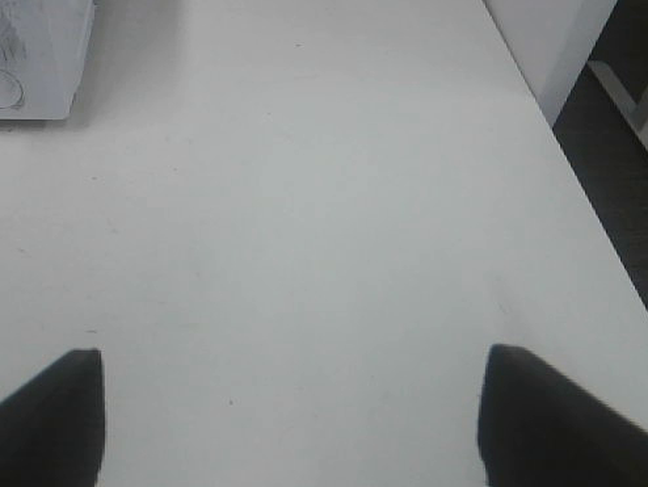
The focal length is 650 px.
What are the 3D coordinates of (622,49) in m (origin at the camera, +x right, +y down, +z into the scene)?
(0.880, -0.575, 1.982)

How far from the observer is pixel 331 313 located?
433mm

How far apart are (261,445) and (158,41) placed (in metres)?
0.40

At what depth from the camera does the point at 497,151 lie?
558mm

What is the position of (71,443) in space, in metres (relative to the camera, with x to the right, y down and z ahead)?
(-0.039, 0.031, 0.101)

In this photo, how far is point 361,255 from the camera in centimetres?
46.8

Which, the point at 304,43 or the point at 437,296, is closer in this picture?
the point at 437,296

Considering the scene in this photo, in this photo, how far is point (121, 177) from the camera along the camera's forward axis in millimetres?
488

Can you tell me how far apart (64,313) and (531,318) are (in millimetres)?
305

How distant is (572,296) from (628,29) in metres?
1.90

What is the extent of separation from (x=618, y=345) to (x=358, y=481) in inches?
7.94

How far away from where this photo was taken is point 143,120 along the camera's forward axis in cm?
53.2

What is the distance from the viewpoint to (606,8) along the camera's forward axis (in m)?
0.55

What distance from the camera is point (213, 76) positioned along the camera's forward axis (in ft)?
1.90

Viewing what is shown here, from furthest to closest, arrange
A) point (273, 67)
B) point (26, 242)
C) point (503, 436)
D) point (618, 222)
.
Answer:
point (618, 222)
point (273, 67)
point (26, 242)
point (503, 436)

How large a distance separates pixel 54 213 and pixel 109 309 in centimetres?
9.4

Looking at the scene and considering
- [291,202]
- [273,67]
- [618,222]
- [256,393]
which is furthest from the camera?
[618,222]

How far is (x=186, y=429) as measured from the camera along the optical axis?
0.37 meters

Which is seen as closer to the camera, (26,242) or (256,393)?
(256,393)

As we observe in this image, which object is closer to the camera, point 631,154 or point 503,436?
point 503,436

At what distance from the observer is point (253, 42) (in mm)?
619

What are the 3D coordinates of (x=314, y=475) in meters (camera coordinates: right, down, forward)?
(-0.006, 0.127, 0.364)

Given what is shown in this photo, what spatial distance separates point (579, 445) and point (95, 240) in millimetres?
408
